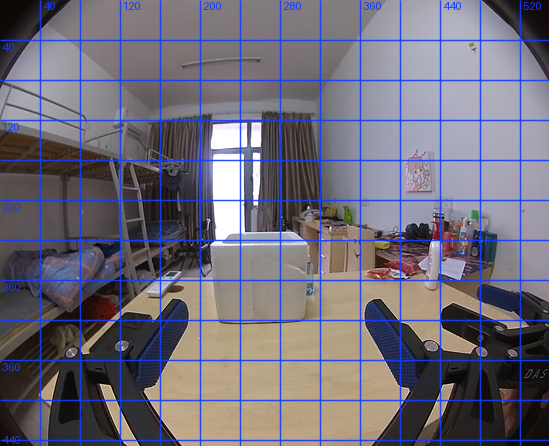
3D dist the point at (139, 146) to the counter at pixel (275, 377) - 429 centimetres.
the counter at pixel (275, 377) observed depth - 25 centimetres.
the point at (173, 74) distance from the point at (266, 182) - 255 centimetres.
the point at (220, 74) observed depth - 253 centimetres.
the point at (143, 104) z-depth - 287 centimetres.
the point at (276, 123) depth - 354 centimetres.
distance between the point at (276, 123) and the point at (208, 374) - 405 centimetres.
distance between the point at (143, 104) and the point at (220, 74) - 173 centimetres.
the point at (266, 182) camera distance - 367 centimetres.
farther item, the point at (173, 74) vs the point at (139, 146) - The point at (139, 146).
